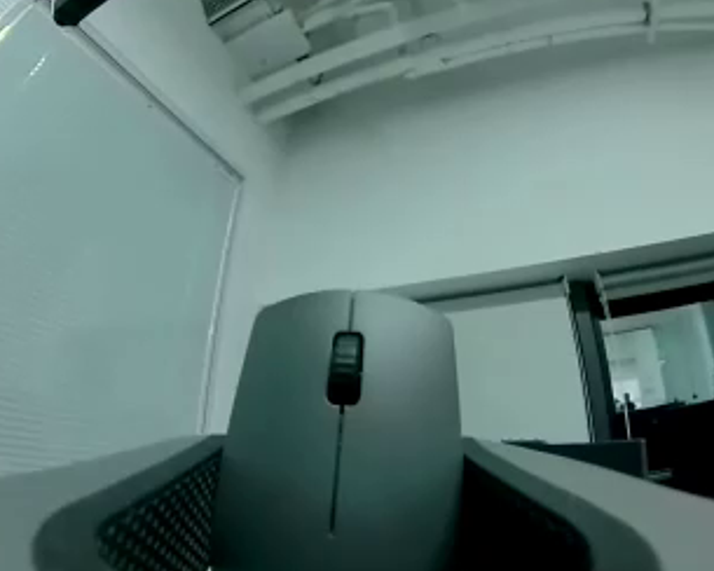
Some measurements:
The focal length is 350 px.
Of the surface at column 607, row 85 and the mouse at column 335, row 480, which sits deeper in the scene? -> surface at column 607, row 85
Of the surface at column 221, row 345 and the surface at column 567, row 391, which sits deeper in the scene? -> surface at column 221, row 345
Of the surface at column 626, row 359 and the surface at column 289, row 202, which sits deeper in the scene? -> surface at column 289, row 202
